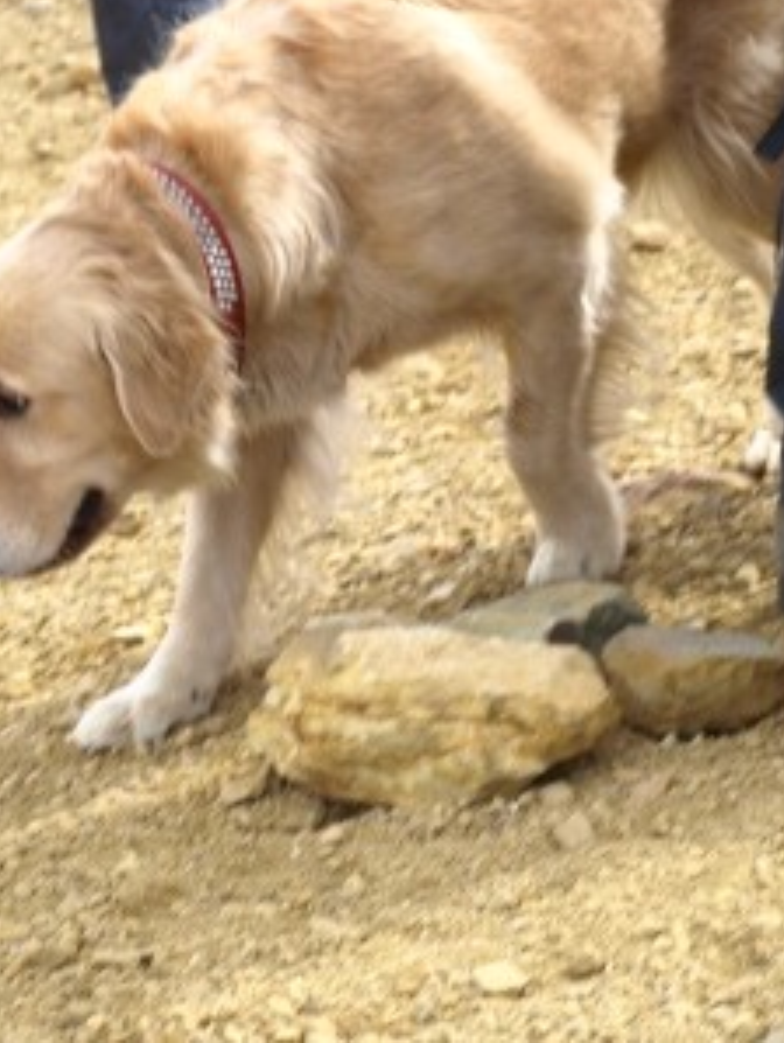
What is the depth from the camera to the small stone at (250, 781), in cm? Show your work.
Edges: (219, 800), (272, 772)
Real span across the view ≈ 7.9 cm
Span in pixels = sqrt((272 - 219)^2 + (800 - 772)^2) = 60 px
Focal length ≈ 2630 px
Distance from the camera = focal length * real span / span in pixels = 2630 * 7.9 / 60 = 346.3 cm
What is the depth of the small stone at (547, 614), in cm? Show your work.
Edges: (447, 620), (646, 614)
Real span across the view ≈ 26.4 cm
Span in pixels = sqrt((646 - 447)^2 + (620 - 614)^2) = 199 px
Distance from the camera = focal length * real span / span in pixels = 2630 * 26.4 / 199 = 348.9 cm
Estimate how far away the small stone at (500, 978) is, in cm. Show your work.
Edges: (472, 977), (529, 980)
Real span across the view ≈ 5.8 cm
Span in pixels = sqrt((529 - 472)^2 + (980 - 977)^2) = 57 px
Distance from the camera = focal length * real span / span in pixels = 2630 * 5.8 / 57 = 267.6 cm
